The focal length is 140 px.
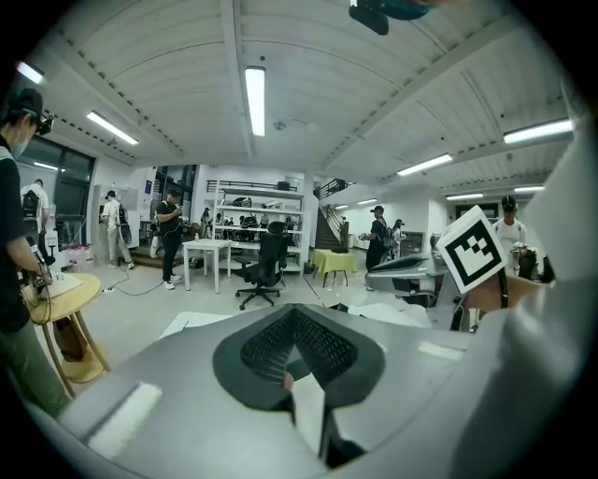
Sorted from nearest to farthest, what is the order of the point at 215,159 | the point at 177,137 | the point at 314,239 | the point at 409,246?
the point at 177,137 → the point at 215,159 → the point at 409,246 → the point at 314,239

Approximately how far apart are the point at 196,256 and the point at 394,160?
538.8 centimetres

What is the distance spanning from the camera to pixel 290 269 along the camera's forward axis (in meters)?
3.169

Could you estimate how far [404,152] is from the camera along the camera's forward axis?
7.691 ft

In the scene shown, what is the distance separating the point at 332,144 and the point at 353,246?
4609 mm

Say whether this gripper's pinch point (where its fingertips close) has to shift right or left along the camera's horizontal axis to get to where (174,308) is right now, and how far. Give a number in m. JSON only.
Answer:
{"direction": "left", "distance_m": 1.542}

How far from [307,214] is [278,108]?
2344mm

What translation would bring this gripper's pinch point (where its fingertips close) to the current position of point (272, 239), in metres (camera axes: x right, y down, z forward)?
(-0.292, -0.033, 1.617)

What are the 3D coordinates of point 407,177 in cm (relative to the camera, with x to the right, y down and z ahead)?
(332.0, -177.5, 334.1)

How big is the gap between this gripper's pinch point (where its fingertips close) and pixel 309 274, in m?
3.412

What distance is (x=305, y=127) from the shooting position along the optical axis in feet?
7.236

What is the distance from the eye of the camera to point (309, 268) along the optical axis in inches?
135.04

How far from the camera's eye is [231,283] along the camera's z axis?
94.86 inches

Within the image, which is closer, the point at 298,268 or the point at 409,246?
the point at 298,268

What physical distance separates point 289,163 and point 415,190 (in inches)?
166.23

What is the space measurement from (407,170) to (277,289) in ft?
11.604

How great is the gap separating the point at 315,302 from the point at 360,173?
3.858m

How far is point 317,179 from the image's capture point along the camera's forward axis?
661.1 cm

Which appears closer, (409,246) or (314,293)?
(314,293)

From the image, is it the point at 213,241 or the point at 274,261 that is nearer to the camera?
the point at 274,261

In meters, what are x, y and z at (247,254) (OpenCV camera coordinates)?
(-1.348, 0.493, 3.823)

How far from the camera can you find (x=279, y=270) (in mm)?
1896

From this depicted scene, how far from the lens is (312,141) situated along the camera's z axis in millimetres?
2642

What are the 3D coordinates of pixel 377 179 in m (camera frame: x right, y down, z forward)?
(2.663, -1.879, 3.995)

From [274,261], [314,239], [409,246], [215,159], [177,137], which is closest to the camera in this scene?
[274,261]

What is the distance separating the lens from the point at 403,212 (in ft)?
14.113

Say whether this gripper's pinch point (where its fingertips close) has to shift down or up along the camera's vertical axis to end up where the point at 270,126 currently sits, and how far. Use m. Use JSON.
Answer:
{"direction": "up", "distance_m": 2.100}
